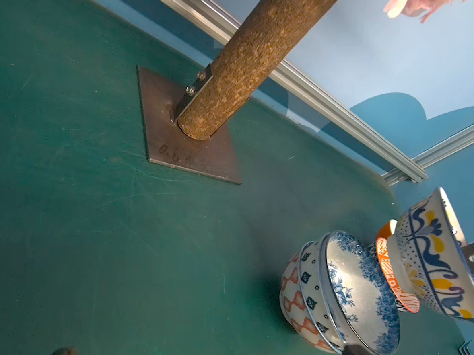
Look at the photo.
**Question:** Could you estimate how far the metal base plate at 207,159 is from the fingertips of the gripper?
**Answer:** 0.258 m

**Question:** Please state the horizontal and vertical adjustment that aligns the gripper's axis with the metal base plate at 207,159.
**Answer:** 0.006 m to the left and 0.028 m down

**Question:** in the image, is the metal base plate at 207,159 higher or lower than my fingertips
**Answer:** higher

